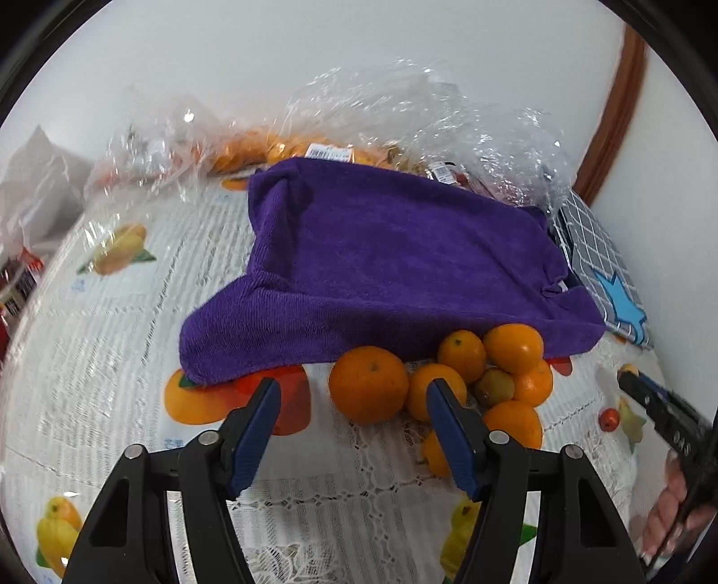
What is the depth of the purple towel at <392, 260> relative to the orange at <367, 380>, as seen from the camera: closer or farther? farther
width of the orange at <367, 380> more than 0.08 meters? No
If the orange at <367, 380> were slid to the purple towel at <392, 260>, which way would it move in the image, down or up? up
